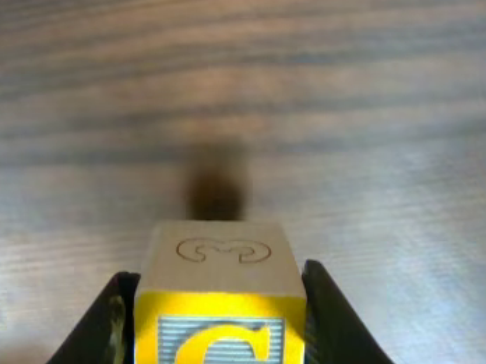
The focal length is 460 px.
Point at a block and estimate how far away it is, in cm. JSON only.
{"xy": [222, 300], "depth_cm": 7.7}
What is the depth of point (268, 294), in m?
0.077
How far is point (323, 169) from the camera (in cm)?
11.1
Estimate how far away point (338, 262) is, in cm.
12.0
